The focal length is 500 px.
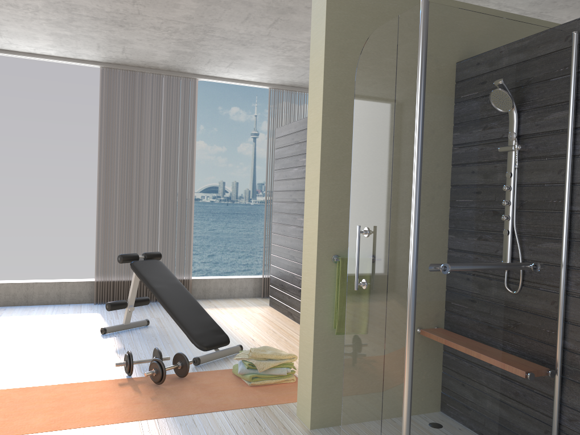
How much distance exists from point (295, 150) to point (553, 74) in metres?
3.40

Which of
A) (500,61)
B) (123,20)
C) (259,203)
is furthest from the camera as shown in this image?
(259,203)

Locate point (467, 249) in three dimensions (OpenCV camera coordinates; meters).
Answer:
(0.73, 0.13, 2.09)

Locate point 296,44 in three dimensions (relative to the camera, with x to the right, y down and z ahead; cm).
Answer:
(7, -165, 482)

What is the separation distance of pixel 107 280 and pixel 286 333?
2364 mm

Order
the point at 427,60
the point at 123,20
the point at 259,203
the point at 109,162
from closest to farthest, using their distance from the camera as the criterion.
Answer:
1. the point at 427,60
2. the point at 123,20
3. the point at 109,162
4. the point at 259,203

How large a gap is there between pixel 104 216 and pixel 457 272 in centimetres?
472

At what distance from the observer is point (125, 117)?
19.3 feet

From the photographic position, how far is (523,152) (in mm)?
2184

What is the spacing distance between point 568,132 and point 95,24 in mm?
3911

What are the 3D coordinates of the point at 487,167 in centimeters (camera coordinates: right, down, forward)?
(83, -21, 211)

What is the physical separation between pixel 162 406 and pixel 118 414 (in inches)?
10.1

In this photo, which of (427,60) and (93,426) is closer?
(427,60)

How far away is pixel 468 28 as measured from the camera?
2049 millimetres

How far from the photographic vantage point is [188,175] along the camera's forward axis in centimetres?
616

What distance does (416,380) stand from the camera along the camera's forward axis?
2026 millimetres

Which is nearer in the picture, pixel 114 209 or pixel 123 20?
pixel 123 20

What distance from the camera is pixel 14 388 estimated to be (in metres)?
3.25

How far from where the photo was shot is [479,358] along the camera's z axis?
214cm

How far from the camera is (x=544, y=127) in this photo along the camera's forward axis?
2.22 metres

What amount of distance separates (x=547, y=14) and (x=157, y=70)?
409 cm

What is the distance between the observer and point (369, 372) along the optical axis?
2284mm
